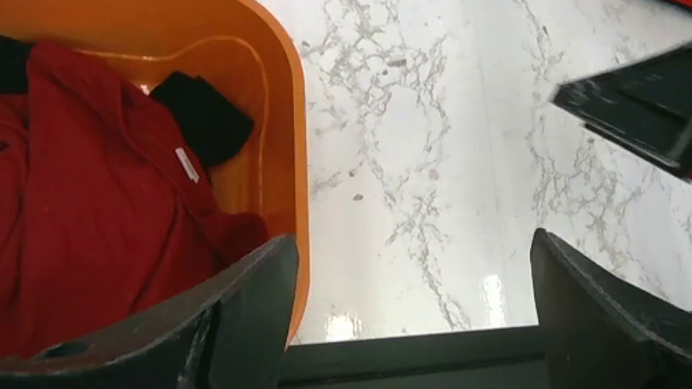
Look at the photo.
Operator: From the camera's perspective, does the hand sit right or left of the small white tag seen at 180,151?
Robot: Right.
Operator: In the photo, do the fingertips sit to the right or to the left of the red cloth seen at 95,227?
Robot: Right.
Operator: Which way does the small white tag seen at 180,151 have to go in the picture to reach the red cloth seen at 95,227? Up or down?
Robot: Down.
